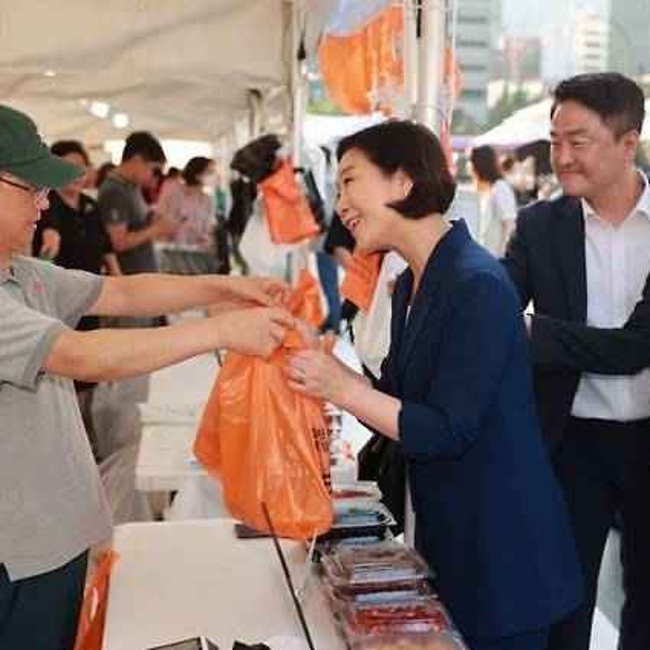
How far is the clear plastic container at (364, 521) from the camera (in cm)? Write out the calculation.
Edge pixels: (324, 535), (394, 533)
True size ≈ 14.8 cm
Size in the image = √((394 - 324)² + (535 - 533)²) = 70 px
Focal length ≈ 910 px
Depth = focal length × true size / size in the image = 910 × 14.8 / 70 = 192.4 cm
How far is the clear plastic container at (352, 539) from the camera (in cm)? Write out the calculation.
Edge pixels: (311, 558), (392, 533)
True size ≈ 17.1 cm
Size in the image = √((392 - 311)² + (558 - 533)²) = 85 px
Depth = focal length × true size / size in the image = 910 × 17.1 / 85 = 183.1 cm
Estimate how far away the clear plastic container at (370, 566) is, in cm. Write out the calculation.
Edge pixels: (323, 570), (427, 563)
True size ≈ 19.2 cm
Size in the image = √((427 - 323)² + (570 - 563)²) = 104 px
Depth = focal length × true size / size in the image = 910 × 19.2 / 104 = 168.0 cm
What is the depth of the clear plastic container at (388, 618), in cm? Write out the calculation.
Edge pixels: (339, 622), (444, 612)
True size ≈ 17.8 cm
Size in the image = √((444 - 339)² + (622 - 612)²) = 105 px
Depth = focal length × true size / size in the image = 910 × 17.8 / 105 = 154.3 cm
